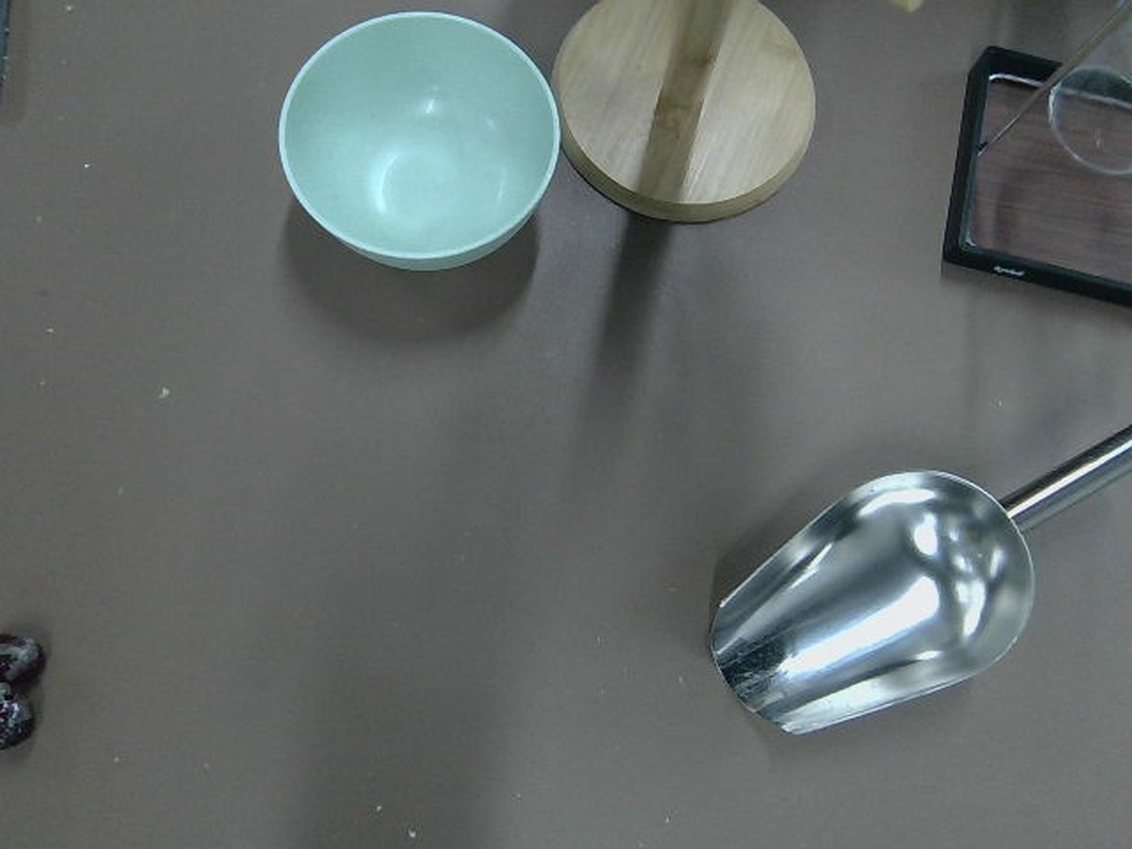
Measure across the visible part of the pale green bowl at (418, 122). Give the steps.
Real span ≈ 13.1 cm
Opposite edges: (296, 76), (540, 198)
Apparent span = √((540 − 296)² + (198 − 76)²) = 273 px
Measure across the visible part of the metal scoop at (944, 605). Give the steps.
Real span ≈ 9.6 cm
Opposite edges: (898, 475), (970, 677)
Apparent span = √((970 − 898)² + (677 − 475)²) = 214 px
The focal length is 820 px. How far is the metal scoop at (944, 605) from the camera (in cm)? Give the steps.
Depth = focal length × real span / apparent span = 820 × 9.6 / 214 = 36.8 cm
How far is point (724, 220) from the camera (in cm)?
45.4
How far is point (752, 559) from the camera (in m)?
0.41
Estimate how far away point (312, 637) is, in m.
0.39
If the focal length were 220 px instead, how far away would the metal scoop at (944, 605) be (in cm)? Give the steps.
Depth = focal length × real span / apparent span = 220 × 9.6 / 214 = 9.9 cm
